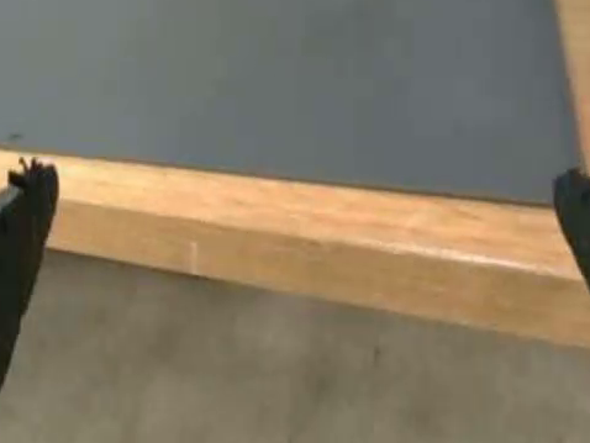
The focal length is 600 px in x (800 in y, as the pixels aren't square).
The estimated distance from the surface at (x=246, y=257) to the surface at (x=220, y=228) is 13 millimetres.
From the lens, the surface at (x=38, y=389) is about 1031 millimetres away.
In camera coordinates, the surface at (x=585, y=420) has a depth of 976 millimetres.
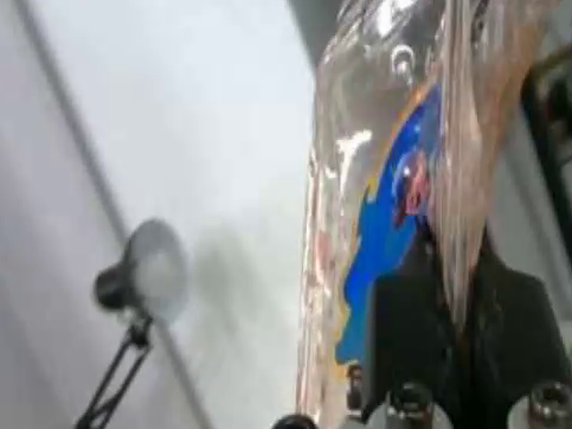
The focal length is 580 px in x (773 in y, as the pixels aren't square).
The estimated distance from the surface at (x=98, y=341) to the surface at (x=235, y=184) is 486 millimetres.
From the lens, the surface at (x=11, y=45) is about 1173 millimetres away.
In camera coordinates, the surface at (x=210, y=279) has a depth of 1108 millimetres.
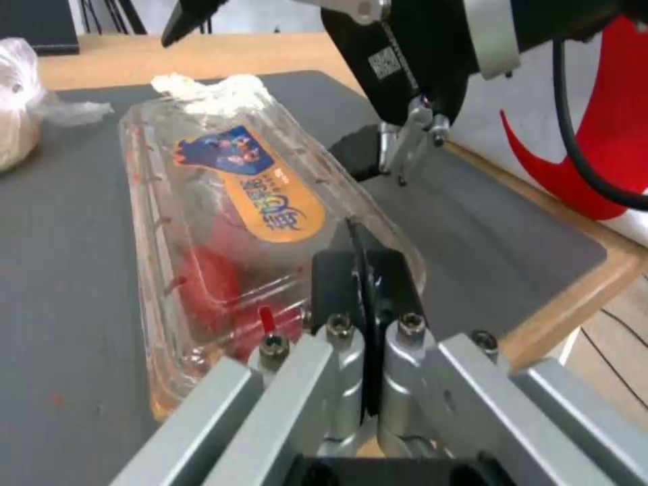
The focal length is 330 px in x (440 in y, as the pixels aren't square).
The estimated distance from the surface at (x=625, y=75) to the surface at (x=550, y=312) is 115 millimetres.
From the lens, the surface at (x=383, y=100) is about 155 millimetres away.
In camera coordinates, the surface at (x=568, y=235) has a depth of 229 millimetres.
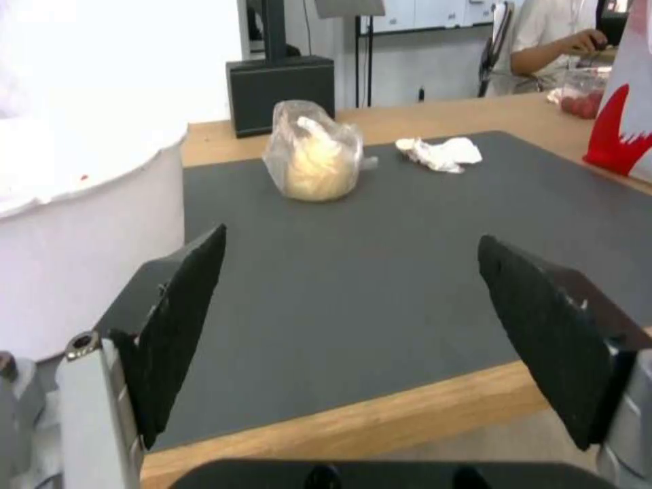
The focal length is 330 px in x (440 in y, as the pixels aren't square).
The estimated distance from the surface at (x=587, y=103) to the surface at (x=208, y=149) is 734 millimetres.
From the lens, the surface at (x=97, y=53) is about 671 millimetres away.
In camera coordinates, the surface at (x=157, y=40) has a depth of 682 millimetres.
